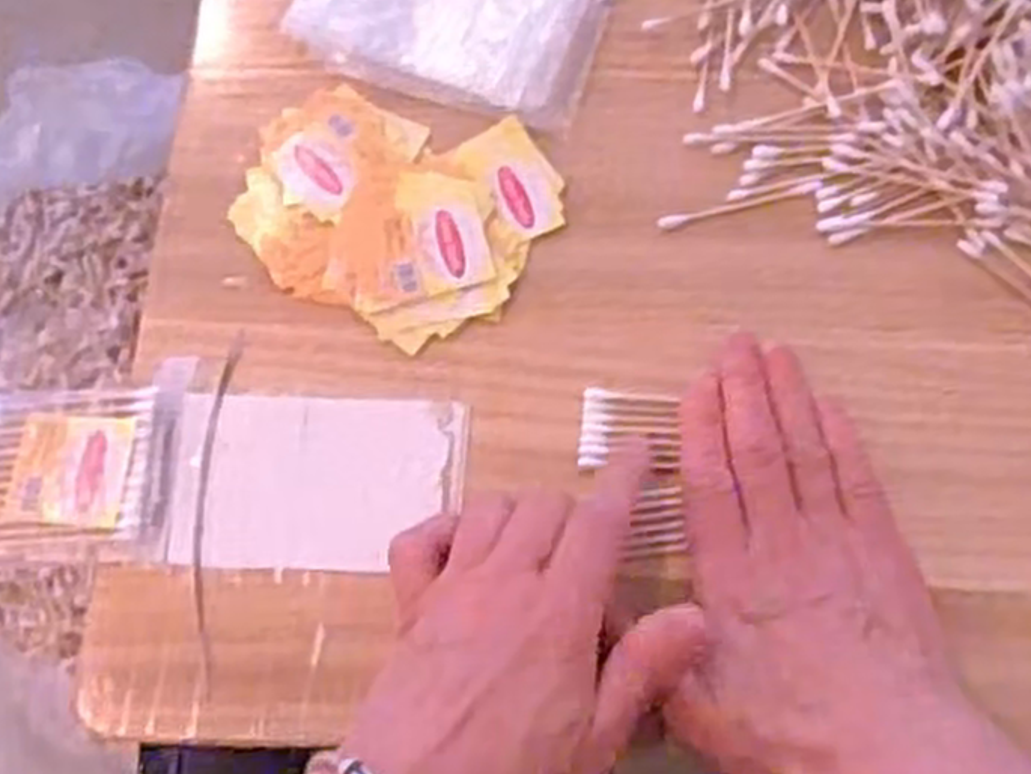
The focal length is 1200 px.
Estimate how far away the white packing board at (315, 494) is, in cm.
44.4
